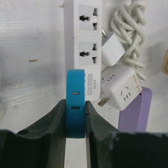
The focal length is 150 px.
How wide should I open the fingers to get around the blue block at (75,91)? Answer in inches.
I'd estimate 0.6 in.
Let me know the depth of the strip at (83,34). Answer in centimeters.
The depth is 21.7 cm.
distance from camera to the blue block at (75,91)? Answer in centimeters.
I'd estimate 13.0 cm.
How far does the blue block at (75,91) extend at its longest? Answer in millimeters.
Estimated 60 mm.
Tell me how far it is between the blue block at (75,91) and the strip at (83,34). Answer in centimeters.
About 11.7 cm apart.
